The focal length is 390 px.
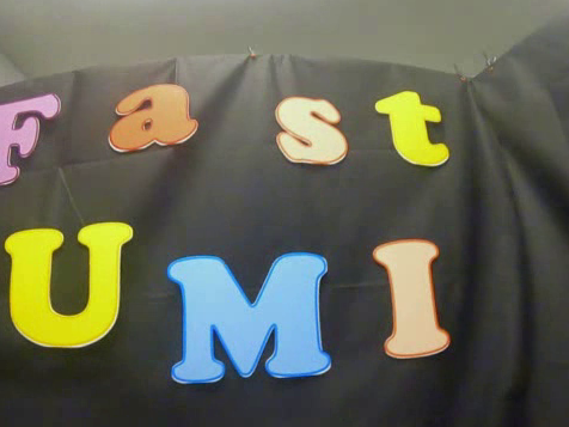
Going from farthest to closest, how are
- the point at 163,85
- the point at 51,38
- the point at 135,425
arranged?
the point at 51,38 → the point at 163,85 → the point at 135,425

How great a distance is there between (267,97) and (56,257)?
2.365 ft

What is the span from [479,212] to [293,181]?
485mm

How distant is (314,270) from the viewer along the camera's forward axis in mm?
859

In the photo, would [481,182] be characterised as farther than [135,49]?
No

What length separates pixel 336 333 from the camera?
811 mm

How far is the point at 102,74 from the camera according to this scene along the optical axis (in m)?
1.07

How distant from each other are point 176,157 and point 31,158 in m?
0.43

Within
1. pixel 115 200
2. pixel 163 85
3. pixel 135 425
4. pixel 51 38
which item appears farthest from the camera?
pixel 51 38

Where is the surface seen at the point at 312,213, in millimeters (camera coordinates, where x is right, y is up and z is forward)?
(65, 2, 911)

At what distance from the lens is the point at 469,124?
1.05m

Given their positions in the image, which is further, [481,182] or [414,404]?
[481,182]

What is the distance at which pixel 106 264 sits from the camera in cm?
82.4

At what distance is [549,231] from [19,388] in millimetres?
1359

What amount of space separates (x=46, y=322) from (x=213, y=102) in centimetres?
77.3

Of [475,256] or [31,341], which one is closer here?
[31,341]

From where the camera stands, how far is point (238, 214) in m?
0.90

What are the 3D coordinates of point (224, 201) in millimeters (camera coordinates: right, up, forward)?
(-137, 34, 905)

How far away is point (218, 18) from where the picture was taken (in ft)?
6.89

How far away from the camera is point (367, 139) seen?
3.310 feet

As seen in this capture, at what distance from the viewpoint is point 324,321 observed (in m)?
0.82

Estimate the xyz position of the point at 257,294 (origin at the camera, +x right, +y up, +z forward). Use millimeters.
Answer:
(-57, -200, 827)

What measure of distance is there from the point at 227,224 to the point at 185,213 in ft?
0.33
